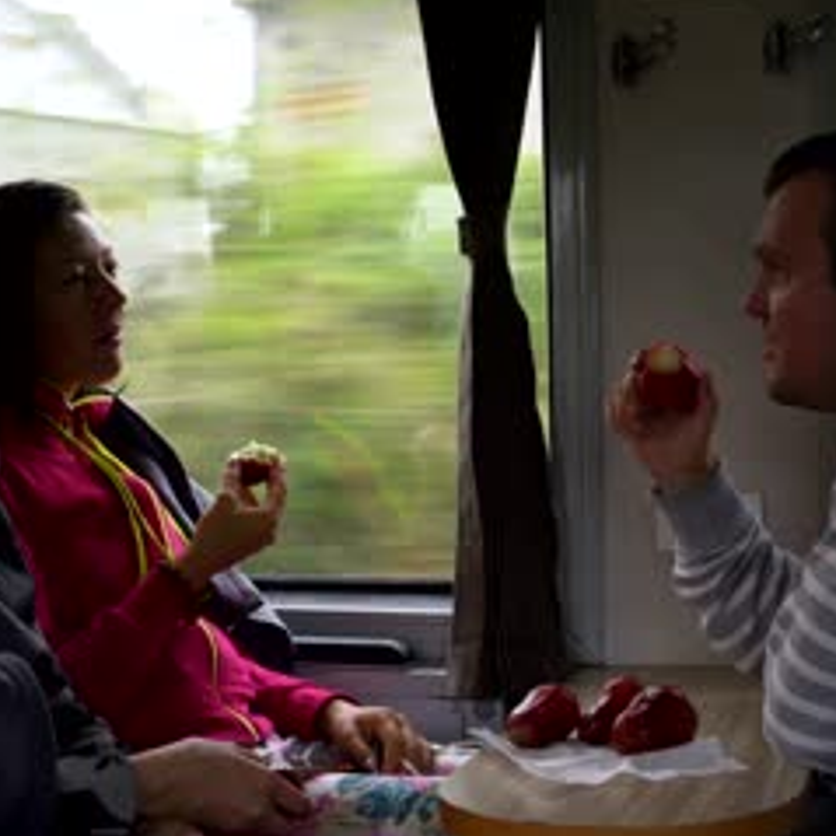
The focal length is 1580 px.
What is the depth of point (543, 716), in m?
1.858
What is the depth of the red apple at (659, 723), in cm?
180.3
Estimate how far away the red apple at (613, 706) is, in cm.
188.3
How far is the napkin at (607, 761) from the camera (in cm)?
175.0
